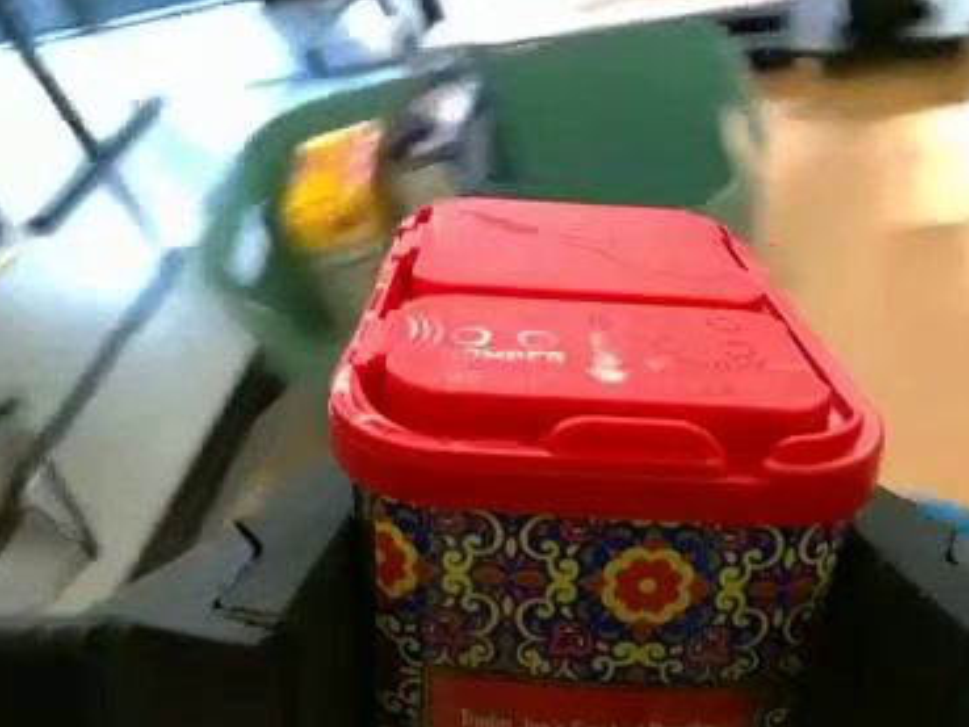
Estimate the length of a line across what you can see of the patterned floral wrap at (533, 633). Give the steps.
Actual size ≈ 3.7 cm
Edge pixels: (379, 633), (802, 633)
Apparent size = 802 - 379 = 423 px
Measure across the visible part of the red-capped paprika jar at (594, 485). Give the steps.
Actual size ≈ 4.1 cm
Edge pixels: (358, 485), (873, 485)
Apparent size = 873 - 358 = 515 px
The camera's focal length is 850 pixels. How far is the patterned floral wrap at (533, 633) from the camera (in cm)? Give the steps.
Depth = focal length × actual size / apparent size = 850 × 3.7 / 423 = 7.4 cm
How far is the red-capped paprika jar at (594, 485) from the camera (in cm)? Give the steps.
Depth = focal length × actual size / apparent size = 850 × 4.1 / 515 = 6.8 cm
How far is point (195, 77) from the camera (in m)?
3.31
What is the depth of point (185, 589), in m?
0.06
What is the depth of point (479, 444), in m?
0.07
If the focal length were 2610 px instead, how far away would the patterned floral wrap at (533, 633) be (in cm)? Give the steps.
Depth = focal length × actual size / apparent size = 2610 × 3.7 / 423 = 22.8 cm
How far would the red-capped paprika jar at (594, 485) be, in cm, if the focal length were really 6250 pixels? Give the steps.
Depth = focal length × actual size / apparent size = 6250 × 4.1 / 515 = 49.8 cm
